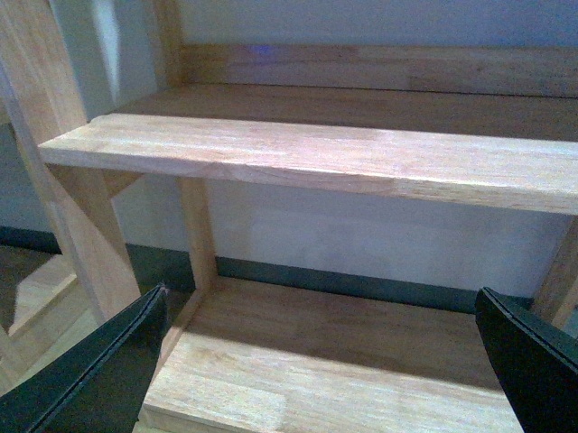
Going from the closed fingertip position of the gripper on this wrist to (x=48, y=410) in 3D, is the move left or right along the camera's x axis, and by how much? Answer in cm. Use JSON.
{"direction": "left", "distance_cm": 4.8}

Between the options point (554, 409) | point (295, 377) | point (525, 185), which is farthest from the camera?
point (295, 377)

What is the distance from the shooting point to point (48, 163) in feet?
1.065

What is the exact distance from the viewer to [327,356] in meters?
0.600

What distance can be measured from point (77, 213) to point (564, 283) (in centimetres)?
65.7

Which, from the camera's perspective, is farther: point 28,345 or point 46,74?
point 28,345

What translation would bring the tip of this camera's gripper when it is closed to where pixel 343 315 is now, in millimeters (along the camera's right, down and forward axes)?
(94, 155, 574)

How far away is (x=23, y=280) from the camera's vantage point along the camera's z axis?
77.3 cm

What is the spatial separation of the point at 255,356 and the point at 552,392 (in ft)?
1.882

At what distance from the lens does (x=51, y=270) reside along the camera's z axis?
31.35 inches

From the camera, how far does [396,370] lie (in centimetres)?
57.6

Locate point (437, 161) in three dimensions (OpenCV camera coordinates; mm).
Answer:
(114, -45, 275)

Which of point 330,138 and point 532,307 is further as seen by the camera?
point 532,307

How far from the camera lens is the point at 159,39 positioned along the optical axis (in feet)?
1.636

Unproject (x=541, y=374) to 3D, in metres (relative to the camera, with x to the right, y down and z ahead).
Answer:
(0.054, 0.033, 0.076)

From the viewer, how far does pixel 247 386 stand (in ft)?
1.826

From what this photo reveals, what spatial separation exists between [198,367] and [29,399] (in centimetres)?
57.6

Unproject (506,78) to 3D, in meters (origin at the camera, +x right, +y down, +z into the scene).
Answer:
(0.268, -0.175, 0.439)

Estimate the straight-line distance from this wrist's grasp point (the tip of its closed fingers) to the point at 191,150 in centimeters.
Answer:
23.6

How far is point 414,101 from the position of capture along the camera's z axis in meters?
0.430

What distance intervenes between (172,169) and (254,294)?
0.471m

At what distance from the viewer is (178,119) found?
37.9 centimetres

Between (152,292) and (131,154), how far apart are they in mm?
236

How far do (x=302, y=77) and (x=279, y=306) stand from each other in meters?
0.417

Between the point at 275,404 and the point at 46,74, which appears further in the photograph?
the point at 275,404

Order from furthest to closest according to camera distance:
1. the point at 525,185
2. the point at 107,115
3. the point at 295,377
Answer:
the point at 295,377 → the point at 107,115 → the point at 525,185

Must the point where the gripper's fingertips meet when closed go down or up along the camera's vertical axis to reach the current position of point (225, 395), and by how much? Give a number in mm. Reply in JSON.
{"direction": "down", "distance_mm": 244}
